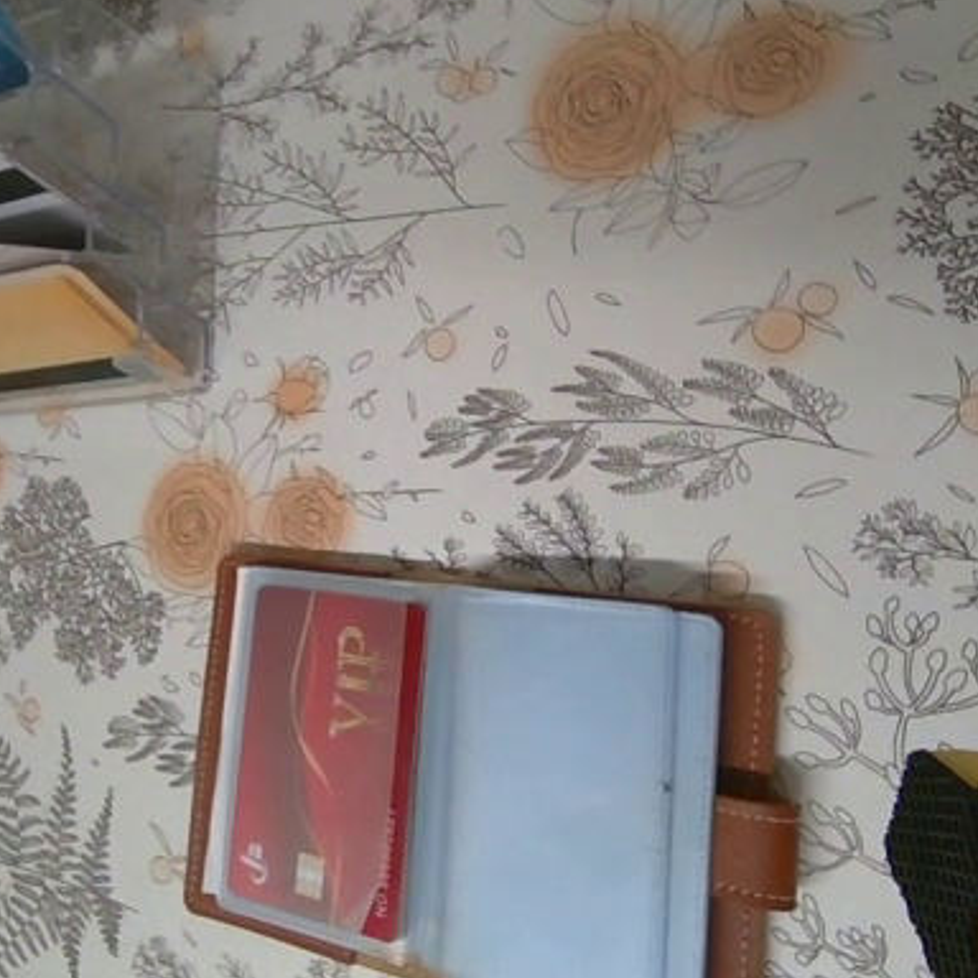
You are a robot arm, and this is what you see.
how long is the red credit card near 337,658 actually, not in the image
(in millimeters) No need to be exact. 85 millimeters
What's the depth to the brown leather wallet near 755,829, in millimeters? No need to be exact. 210 millimeters
